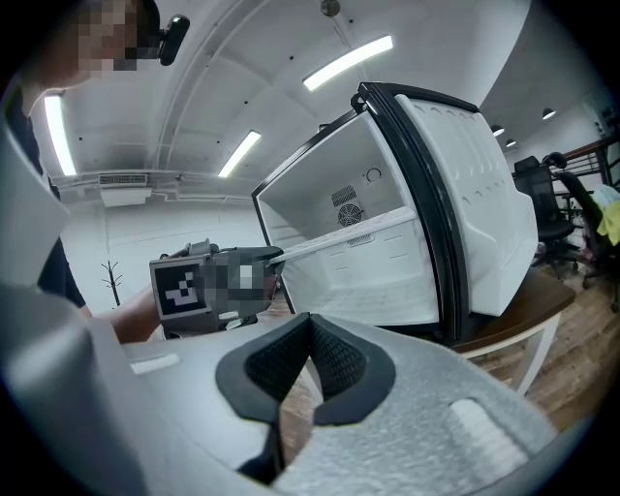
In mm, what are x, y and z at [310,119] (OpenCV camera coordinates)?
(2, -2442, 2386)

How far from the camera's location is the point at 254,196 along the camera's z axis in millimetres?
437

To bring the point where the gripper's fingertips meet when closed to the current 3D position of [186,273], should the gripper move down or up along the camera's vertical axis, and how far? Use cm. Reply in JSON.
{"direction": "up", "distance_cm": 2.6}

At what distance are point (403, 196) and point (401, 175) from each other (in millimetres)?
34

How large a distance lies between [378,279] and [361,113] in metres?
0.454

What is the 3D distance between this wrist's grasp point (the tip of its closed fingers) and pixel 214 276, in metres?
0.103

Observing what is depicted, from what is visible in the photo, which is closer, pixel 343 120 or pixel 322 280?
pixel 343 120

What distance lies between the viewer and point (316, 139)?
0.276m

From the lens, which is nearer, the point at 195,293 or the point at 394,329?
the point at 195,293

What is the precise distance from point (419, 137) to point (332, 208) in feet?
1.216

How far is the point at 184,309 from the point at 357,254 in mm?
476

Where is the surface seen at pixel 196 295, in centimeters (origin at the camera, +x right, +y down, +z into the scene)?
(-10.4, 4.8, 11.0)

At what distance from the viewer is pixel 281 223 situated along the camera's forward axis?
0.472m

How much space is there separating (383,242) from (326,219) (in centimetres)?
21.4

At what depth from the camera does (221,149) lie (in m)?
2.475

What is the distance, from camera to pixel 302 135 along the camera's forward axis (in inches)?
108.74

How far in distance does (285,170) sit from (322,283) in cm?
40.7

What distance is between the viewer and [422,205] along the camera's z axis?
17.2 cm

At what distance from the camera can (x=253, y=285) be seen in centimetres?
18.4

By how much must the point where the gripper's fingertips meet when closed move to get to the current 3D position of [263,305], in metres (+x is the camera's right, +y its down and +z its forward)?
(-0.056, 0.030, 0.075)

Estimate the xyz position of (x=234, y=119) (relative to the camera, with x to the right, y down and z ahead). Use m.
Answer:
(-1.310, -2.147, 1.922)

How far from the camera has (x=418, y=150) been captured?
0.492ft

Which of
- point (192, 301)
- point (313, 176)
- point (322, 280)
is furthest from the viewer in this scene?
point (322, 280)

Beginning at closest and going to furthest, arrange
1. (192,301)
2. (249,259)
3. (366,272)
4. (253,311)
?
1. (192,301)
2. (253,311)
3. (249,259)
4. (366,272)

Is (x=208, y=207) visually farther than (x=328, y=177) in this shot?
Yes

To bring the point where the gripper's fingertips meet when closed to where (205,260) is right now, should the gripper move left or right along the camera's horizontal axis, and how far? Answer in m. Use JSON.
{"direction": "left", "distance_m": 0.094}

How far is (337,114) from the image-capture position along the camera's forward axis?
2360 millimetres
